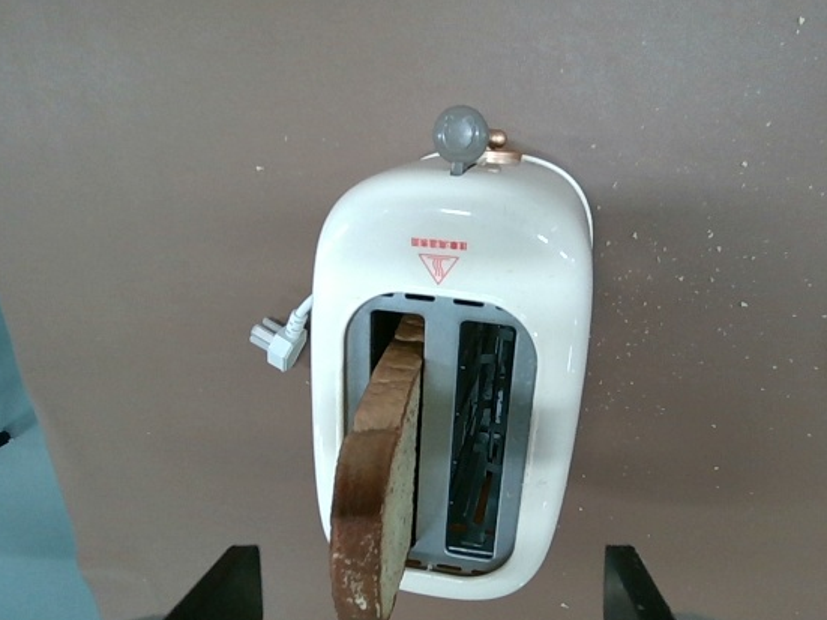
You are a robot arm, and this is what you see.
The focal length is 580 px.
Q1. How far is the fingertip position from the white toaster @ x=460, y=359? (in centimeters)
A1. 11.6

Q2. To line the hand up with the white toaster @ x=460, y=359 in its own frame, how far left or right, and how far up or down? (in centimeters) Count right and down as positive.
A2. 0.5, -4.3

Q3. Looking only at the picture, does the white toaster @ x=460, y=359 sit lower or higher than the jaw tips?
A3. higher

